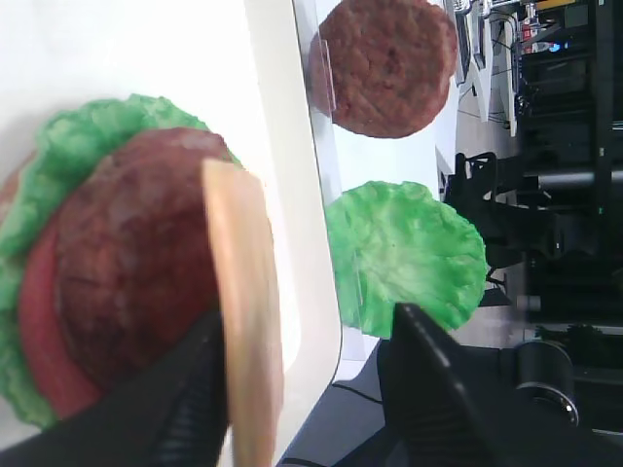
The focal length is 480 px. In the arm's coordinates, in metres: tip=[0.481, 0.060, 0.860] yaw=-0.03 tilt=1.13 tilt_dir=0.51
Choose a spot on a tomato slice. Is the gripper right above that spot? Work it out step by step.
Tomato slice: at (61, 381)
Where the gripper would land: (77, 309)
Error right in the image ≈ -0.034 m
Error up in the image ≈ -0.013 m
Image right, in the arm's axes = (cos(yaw), sin(yaw)) = (cos(-0.03), sin(-0.03)) = (1.000, -0.030)
Image up, in the arm's axes = (-sin(yaw), cos(yaw)) = (0.030, 1.000)
Move = error right × image right + error up × image up = -0.034 × (1.000, -0.030) + (-0.013) × (0.030, 1.000) = (-0.034, -0.012) m
Goal = tip + move = (0.481, 0.060) + (-0.034, -0.012) = (0.447, 0.048) m
Length of the move = √((-0.034)² + (-0.012)²) = 0.036 m
Lined up (within 0.02 m)? 0.036 ≥ 0.02, so no
